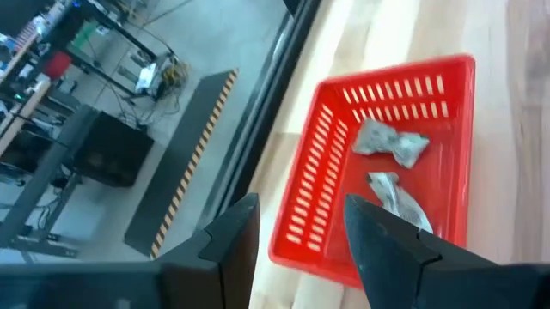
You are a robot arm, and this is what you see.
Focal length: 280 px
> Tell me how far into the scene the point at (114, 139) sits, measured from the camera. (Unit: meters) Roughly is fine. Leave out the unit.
2.2
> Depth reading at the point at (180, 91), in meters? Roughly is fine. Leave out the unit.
2.6
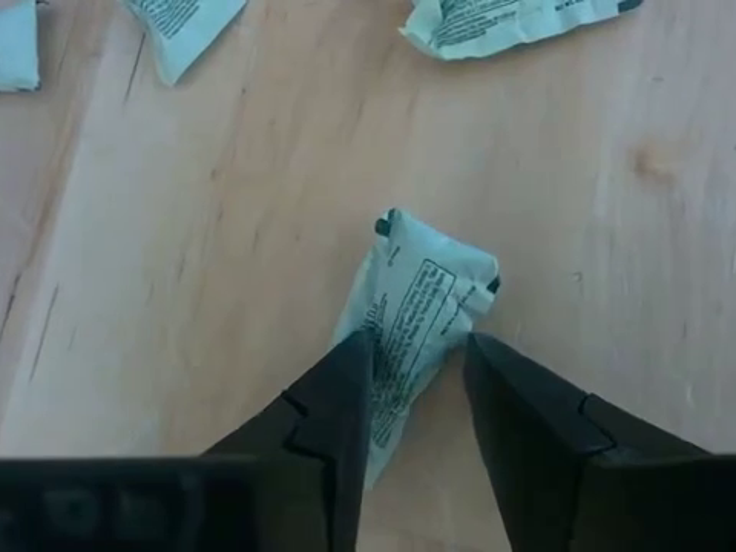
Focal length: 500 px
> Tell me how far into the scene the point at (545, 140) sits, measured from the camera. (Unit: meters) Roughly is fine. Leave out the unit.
0.1
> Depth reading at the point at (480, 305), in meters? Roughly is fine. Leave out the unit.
0.1
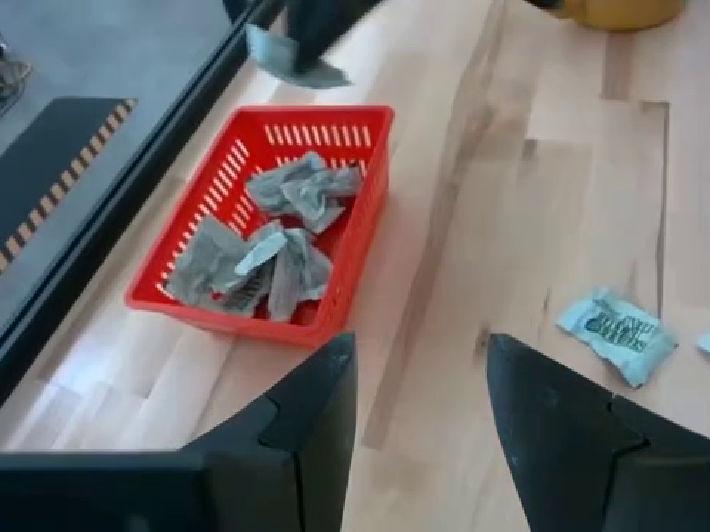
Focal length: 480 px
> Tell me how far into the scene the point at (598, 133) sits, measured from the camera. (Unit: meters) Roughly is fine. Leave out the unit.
0.3
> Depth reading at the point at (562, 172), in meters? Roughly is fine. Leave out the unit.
0.3
